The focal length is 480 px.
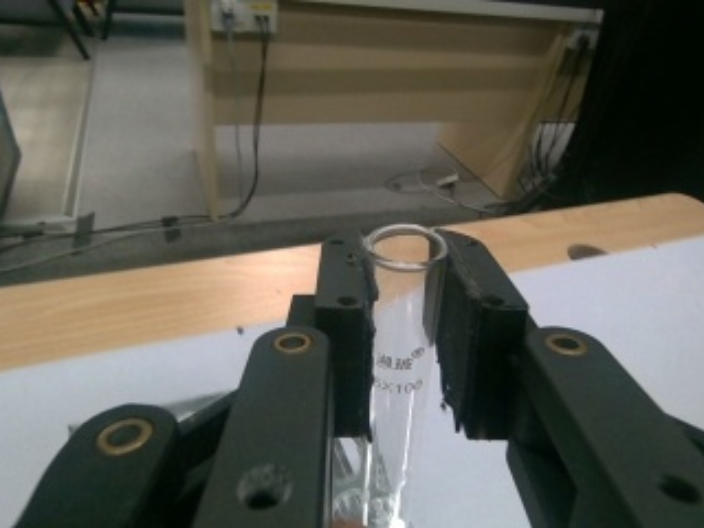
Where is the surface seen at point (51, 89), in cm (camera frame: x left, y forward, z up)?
(150.8, 236.9, 87.8)

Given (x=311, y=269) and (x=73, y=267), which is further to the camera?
(x=73, y=267)

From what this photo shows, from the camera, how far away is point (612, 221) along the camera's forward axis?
1.747 ft

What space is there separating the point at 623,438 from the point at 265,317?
311 mm

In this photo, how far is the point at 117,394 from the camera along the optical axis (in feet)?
0.858

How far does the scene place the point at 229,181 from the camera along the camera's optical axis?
5.470ft

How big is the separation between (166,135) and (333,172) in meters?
0.777

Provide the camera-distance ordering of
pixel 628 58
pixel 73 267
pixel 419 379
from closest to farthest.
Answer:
pixel 419 379 < pixel 628 58 < pixel 73 267

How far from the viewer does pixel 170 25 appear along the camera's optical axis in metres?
3.666

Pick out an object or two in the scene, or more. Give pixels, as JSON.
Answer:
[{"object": "clear glass test tube", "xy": [401, 331]}]

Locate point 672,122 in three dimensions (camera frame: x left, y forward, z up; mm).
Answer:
(-824, 1224, 366)

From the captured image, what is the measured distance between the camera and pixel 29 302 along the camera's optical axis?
0.336 meters

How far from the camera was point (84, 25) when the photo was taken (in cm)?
308.1

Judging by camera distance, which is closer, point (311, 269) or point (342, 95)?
point (311, 269)

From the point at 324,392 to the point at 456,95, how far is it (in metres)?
1.721

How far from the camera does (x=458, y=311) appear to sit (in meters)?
0.087

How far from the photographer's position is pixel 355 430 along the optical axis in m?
0.085

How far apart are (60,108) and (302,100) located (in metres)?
1.422
